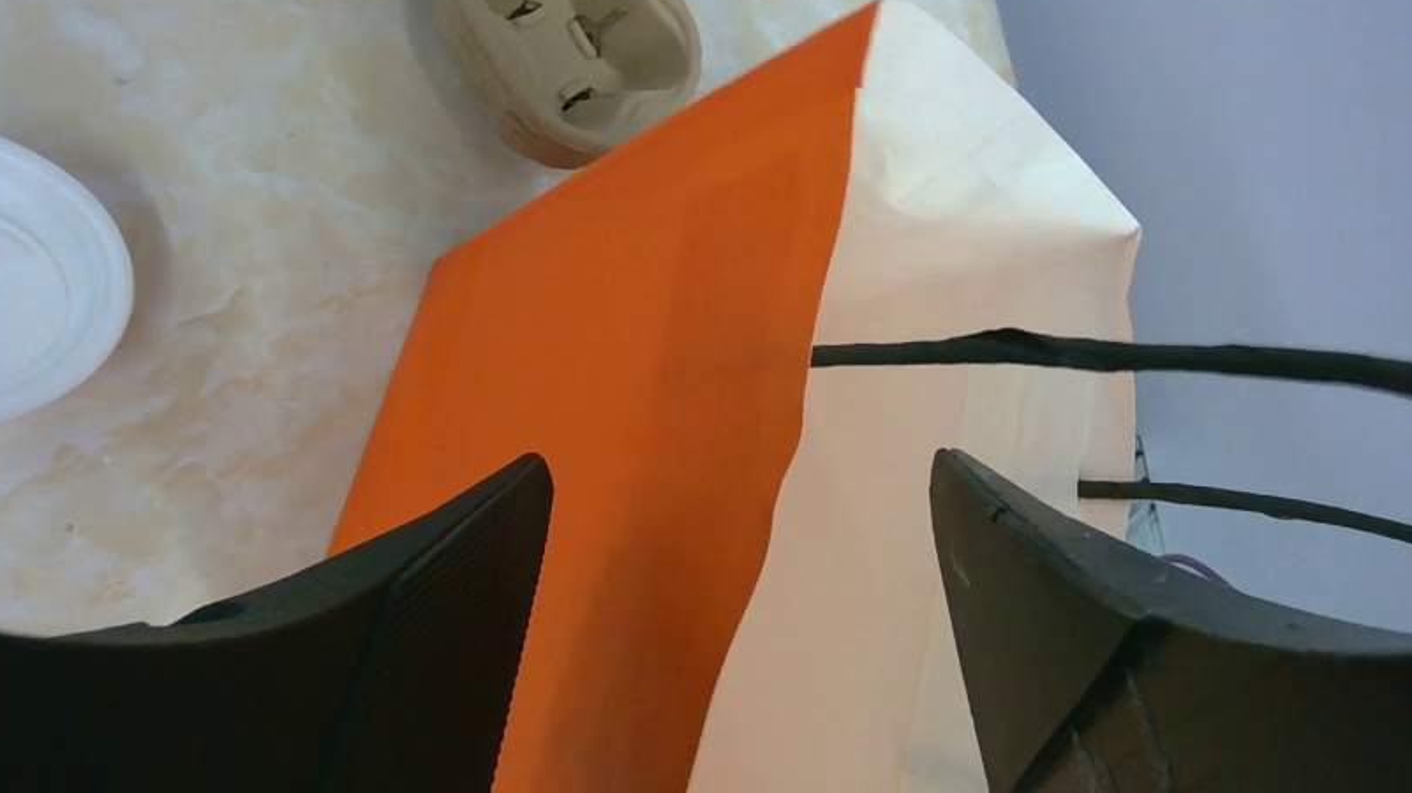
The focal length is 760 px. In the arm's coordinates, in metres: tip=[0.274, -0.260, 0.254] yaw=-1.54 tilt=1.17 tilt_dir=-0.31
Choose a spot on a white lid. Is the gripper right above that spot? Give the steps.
White lid: pixel (55, 263)
Going straight down, the gripper lands at: (740, 468)
Error right in the picture ≈ -0.122 m
Error up in the picture ≈ 0.071 m
Picture right, in the arm's axes = (cos(yaw), sin(yaw)) = (cos(-1.54), sin(-1.54)) = (0.031, -1.000)
Picture up, in the arm's axes = (-sin(yaw), cos(yaw)) = (1.000, 0.031)
Move = error right × picture right + error up × picture up = -0.122 × (0.031, -1.000) + 0.071 × (1.000, 0.031) = (0.067, 0.124) m
New position = tip + move = (0.274, -0.260) + (0.067, 0.124) = (0.341, -0.136) m
Length of the move = √(0.067² + 0.124²) = 0.141 m
Lined up (within 0.02 m)? 0.141 ≥ 0.02, so no
